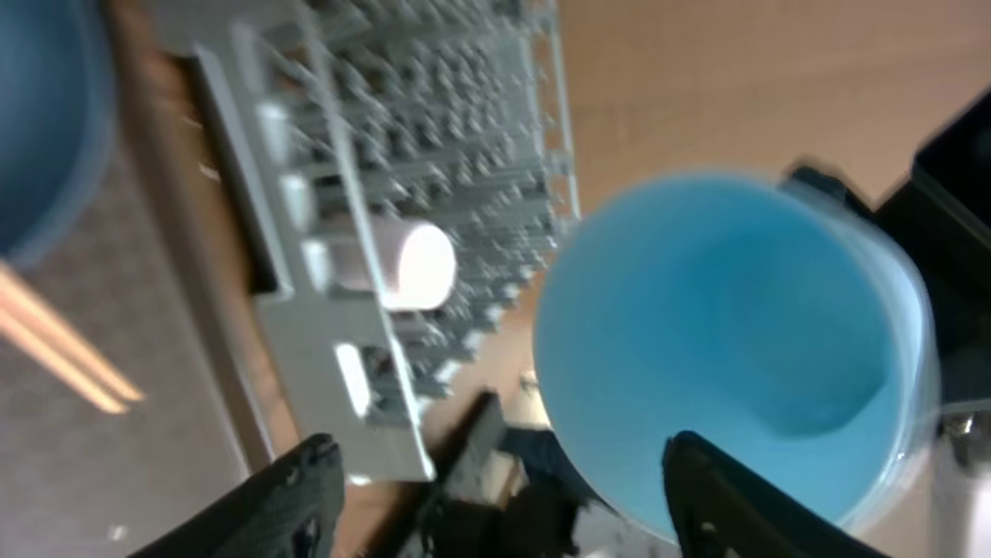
aligned with the dishwasher rack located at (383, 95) within 4 cm?
No.
Report the distance the dishwasher rack lies ahead of the fingertips along the gripper's heading. Report lengths in centimeters. Roughly is fine. Leave out the unit.
40
